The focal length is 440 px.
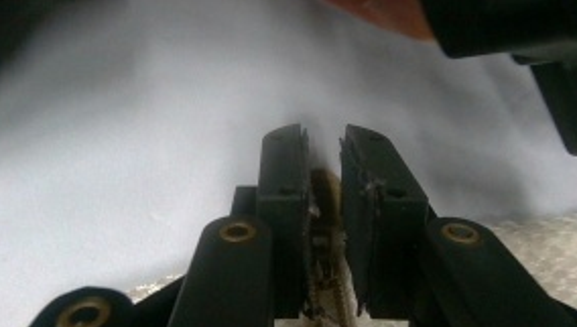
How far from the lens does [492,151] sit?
121 millimetres

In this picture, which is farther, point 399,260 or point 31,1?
point 31,1

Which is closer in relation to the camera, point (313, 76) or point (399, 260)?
point (399, 260)

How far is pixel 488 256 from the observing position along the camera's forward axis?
0.064 metres

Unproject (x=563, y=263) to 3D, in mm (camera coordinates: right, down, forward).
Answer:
(69, 25, 113)

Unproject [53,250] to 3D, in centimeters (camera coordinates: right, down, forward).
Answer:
(-6.0, 2.2, 11.2)

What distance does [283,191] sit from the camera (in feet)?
0.246

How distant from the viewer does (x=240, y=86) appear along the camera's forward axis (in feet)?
0.406

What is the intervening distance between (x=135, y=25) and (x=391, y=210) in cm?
9.6

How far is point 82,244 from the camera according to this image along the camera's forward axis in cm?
11.2

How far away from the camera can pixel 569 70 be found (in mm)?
71

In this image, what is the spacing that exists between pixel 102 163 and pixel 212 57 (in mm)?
42

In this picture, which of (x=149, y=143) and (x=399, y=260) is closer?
(x=399, y=260)

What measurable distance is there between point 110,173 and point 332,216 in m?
0.061

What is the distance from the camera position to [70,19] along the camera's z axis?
127 millimetres

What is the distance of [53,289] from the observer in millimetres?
110

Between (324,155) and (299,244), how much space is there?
46mm

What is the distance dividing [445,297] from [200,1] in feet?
0.351

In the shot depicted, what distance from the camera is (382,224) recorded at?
7.3 centimetres

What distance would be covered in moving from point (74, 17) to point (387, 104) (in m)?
0.095

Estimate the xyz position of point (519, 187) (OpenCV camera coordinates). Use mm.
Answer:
(61, 6, 119)
